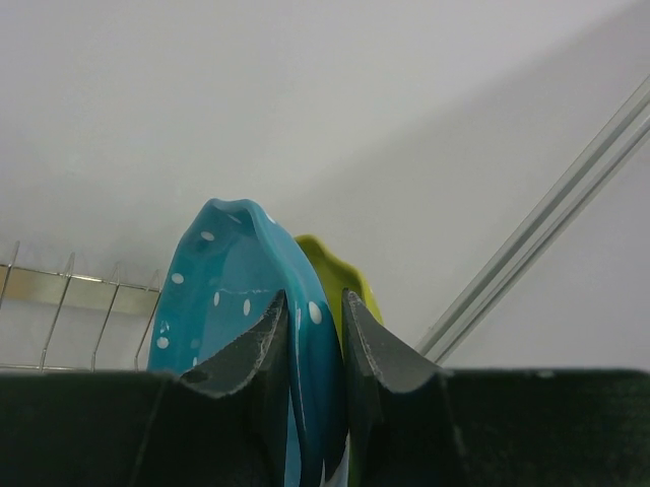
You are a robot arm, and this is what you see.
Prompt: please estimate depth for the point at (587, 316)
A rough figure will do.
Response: About 40 centimeters.

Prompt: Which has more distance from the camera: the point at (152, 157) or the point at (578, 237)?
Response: The point at (578, 237).

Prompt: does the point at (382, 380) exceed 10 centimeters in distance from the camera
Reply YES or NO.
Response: NO

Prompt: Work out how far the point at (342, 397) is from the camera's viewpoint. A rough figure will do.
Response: Roughly 12 centimeters from the viewpoint.

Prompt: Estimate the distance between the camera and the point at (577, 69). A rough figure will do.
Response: About 35 centimeters from the camera.

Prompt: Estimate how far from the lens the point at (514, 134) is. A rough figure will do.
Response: I'd estimate 36 centimeters.

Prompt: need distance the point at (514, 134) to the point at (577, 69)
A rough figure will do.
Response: Straight line: 7 centimeters.

